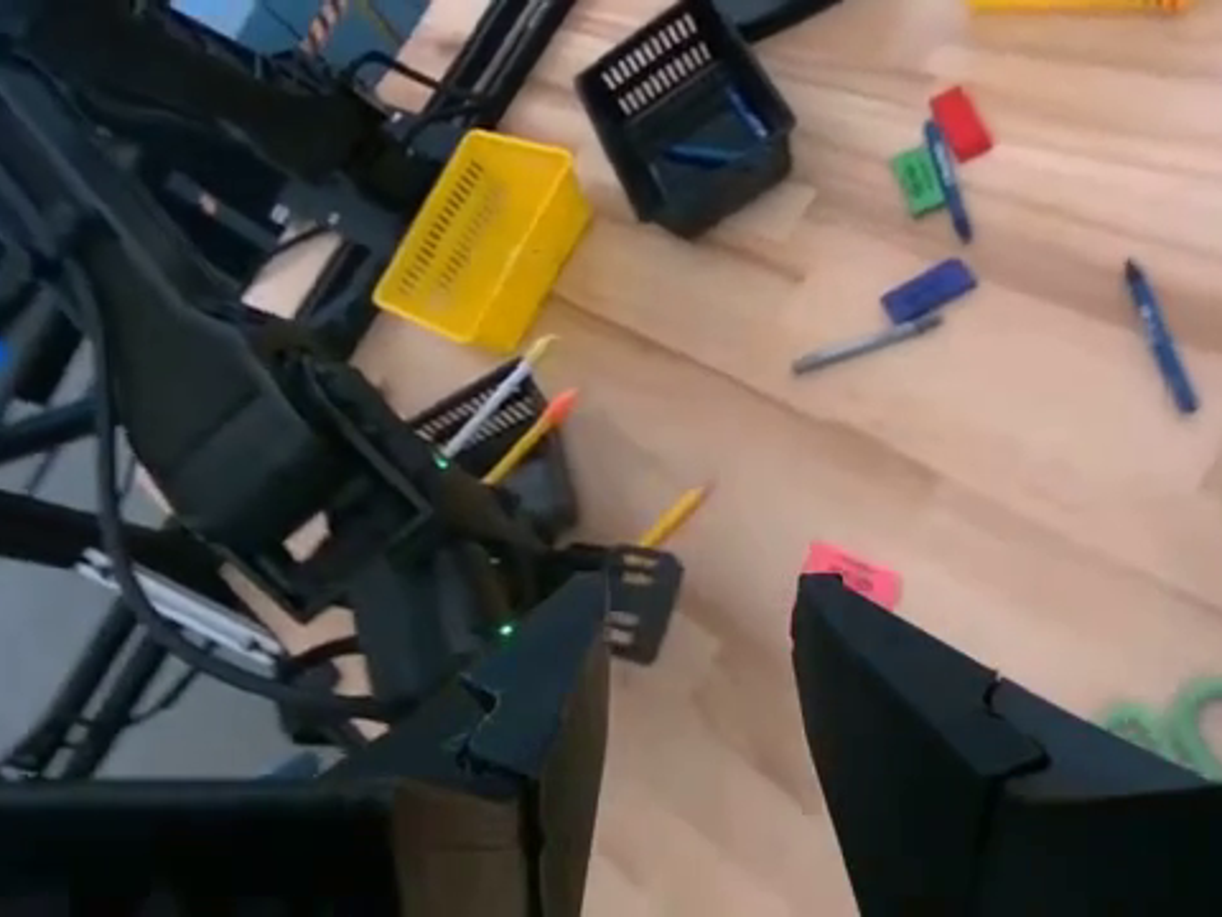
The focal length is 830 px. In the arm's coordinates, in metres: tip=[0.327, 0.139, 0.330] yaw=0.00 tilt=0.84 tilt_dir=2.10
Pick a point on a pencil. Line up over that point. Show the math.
Pencil: at (563, 403)
Where the gripper would land: (1010, 710)
Gap right in the image ≈ -0.237 m
Gap up in the image ≈ 0.195 m
Image right, in the arm's axes = (cos(yaw), sin(yaw)) = (cos(0.00), sin(0.00)) = (1.000, 0.000)
Image up, in the arm's axes = (-sin(yaw), cos(yaw)) = (0.000, 1.000)
Move = gap right × image right + gap up × image up = -0.237 × (1.000, 0.000) + 0.195 × (0.000, 1.000) = (-0.237, 0.195) m
Goal = tip + move = (0.327, 0.139) + (-0.237, 0.195) = (0.090, 0.334) m
Length of the move = √((-0.237)² + 0.195²) = 0.307 m
Lined up before moving (within 0.02 m)? 0.307 ≥ 0.02, so no
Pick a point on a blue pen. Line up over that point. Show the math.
Blue pen: at (1144, 301)
Where the gripper would land: (1010, 710)
Gap right in the image ≈ 0.090 m
Gap up in the image ≈ 0.198 m
Image right, in the arm's axes = (cos(yaw), sin(yaw)) = (cos(0.00), sin(0.00)) = (1.000, 0.000)
Image up, in the arm's axes = (-sin(yaw), cos(yaw)) = (0.000, 1.000)
Move = gap right × image right + gap up × image up = 0.090 × (1.000, 0.000) + 0.198 × (0.000, 1.000) = (0.090, 0.198) m
Goal = tip + move = (0.327, 0.139) + (0.090, 0.198) = (0.417, 0.337) m
Length of the move = √(0.090² + 0.198²) = 0.217 m
Lined up before moving (within 0.02 m)? 0.217 ≥ 0.02, so no
